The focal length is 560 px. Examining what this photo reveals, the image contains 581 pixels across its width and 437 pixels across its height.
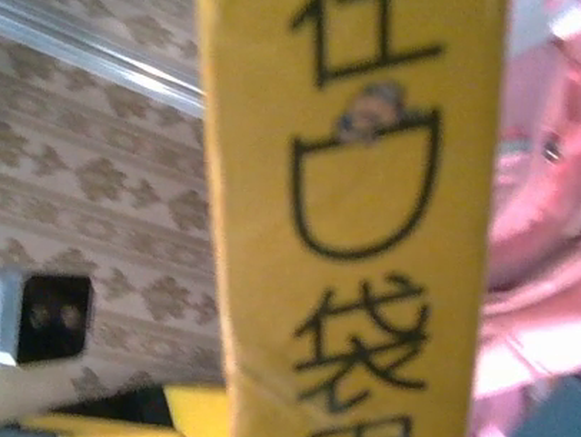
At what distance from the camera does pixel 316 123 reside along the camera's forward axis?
4.1cm

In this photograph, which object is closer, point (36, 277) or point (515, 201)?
point (36, 277)

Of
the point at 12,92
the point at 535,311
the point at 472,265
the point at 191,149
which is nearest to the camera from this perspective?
the point at 472,265

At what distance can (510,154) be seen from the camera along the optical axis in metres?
0.341

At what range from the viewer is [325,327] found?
0.147 feet

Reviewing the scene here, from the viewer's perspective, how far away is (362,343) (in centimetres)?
4.5

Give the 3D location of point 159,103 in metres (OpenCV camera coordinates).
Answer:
(-0.202, -0.177, 0.905)

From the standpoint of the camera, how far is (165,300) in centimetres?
82.6

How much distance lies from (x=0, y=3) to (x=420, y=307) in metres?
0.919

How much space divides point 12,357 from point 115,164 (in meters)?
0.646

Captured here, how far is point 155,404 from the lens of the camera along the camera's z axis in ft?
0.894

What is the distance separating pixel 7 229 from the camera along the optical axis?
0.766 metres

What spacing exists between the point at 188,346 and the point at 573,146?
63.1 centimetres

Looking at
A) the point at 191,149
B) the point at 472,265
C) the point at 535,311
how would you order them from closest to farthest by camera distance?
the point at 472,265
the point at 535,311
the point at 191,149

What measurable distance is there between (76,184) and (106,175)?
0.142ft

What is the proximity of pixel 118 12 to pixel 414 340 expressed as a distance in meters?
0.846

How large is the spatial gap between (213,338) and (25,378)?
600 millimetres

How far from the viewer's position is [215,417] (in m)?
0.262

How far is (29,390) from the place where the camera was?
25.1 cm

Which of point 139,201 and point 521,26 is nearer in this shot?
point 521,26

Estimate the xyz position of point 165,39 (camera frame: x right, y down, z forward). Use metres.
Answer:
(-0.177, -0.254, 0.835)

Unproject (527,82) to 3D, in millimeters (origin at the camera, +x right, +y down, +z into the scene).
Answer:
(159, -91, 370)

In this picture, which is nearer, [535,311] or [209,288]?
[535,311]
